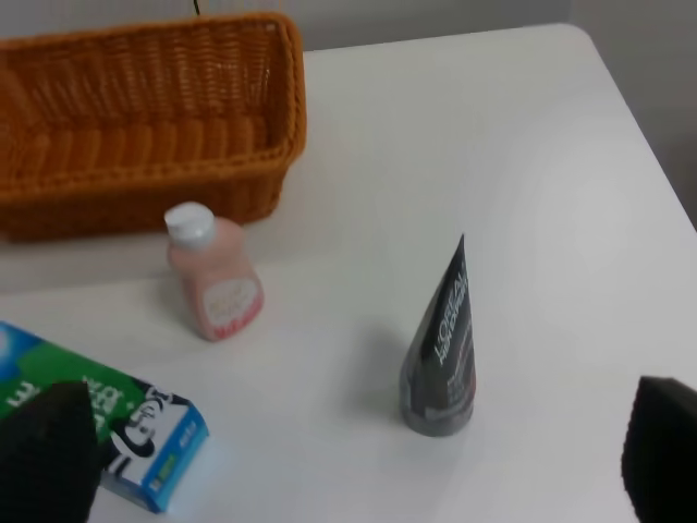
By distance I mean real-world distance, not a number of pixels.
Measure how far the spot at (603, 154) and the spot at (325, 368) are from each other.
Answer: 30.6 centimetres
how far away is the spot at (75, 234) from the spot at (192, 65)
Answer: 17.8 centimetres
Need depth of the spot at (325, 368) from the camera.
Answer: 45.4 centimetres
Depth check: which is nearer the camera, the spot at (603, 154) or the spot at (316, 418)?
Answer: the spot at (316, 418)
The spot at (75, 234) is how far from the camera?
Answer: 53.9 centimetres
How far off is the spot at (555, 132) from whoever took this picture?
Answer: 58.4 centimetres
What depth does the camera see the spot at (184, 227) at?
Answer: 39.4 centimetres
